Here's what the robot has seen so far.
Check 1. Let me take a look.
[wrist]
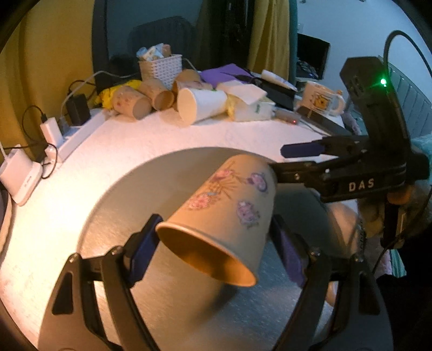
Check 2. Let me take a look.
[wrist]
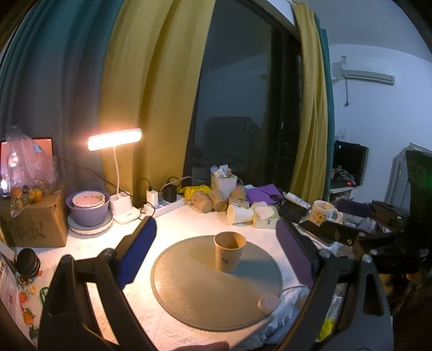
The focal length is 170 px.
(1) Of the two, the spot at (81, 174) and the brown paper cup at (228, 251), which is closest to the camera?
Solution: The brown paper cup at (228, 251).
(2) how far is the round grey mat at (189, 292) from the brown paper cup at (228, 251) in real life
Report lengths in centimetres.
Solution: 12.6 cm.
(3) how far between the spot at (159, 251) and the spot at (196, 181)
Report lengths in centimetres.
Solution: 47.0 cm.
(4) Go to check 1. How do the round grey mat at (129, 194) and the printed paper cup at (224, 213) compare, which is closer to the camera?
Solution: The printed paper cup.
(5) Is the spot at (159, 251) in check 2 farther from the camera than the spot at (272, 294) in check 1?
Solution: Yep.
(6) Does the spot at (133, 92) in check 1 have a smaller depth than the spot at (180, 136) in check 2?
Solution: Yep.
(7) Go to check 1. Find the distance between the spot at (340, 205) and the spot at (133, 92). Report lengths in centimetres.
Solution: 44.2 cm.
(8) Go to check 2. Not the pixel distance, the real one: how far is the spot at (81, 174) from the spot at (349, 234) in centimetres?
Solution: 69.3 cm.
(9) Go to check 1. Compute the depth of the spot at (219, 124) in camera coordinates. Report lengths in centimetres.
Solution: 31.0 cm.
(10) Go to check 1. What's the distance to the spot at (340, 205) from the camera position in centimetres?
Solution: 18.6 cm.
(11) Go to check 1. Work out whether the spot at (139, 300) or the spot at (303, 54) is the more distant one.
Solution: The spot at (303, 54).
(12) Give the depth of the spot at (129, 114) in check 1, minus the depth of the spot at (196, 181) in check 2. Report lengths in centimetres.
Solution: -52.4 cm.
